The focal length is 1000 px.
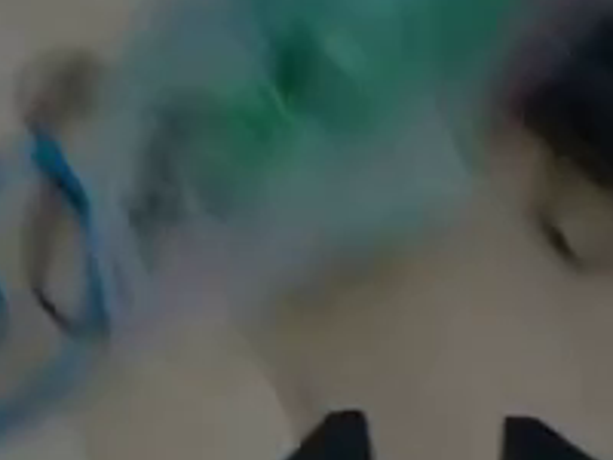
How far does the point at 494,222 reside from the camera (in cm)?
24.4

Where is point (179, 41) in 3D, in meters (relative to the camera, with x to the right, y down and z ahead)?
(-0.032, -0.047, 0.253)

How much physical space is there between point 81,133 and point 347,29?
0.067m

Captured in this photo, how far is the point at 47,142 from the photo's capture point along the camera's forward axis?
0.772 feet

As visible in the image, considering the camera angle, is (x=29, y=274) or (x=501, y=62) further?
(x=501, y=62)

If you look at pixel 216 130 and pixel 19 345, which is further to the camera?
pixel 216 130

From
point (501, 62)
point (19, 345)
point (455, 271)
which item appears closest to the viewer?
point (19, 345)

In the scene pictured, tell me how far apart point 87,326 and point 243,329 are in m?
0.034

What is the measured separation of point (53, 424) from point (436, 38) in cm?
12.5

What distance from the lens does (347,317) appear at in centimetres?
22.9

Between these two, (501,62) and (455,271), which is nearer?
(455,271)

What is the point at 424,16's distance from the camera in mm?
237

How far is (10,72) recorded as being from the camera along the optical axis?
0.244 m

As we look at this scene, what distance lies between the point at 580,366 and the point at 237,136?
0.098 m

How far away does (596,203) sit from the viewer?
9.83 inches

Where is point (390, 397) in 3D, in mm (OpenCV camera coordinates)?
(19, 38, 222)

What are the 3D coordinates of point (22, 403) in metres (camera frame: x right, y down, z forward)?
(-0.060, 0.037, 0.211)

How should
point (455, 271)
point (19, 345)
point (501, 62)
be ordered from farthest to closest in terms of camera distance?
1. point (501, 62)
2. point (455, 271)
3. point (19, 345)

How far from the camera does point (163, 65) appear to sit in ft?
0.820

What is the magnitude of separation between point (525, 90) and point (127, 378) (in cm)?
12.3

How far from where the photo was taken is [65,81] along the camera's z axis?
24.5cm

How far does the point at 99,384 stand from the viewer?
215 millimetres

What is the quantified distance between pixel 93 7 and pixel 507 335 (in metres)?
0.130
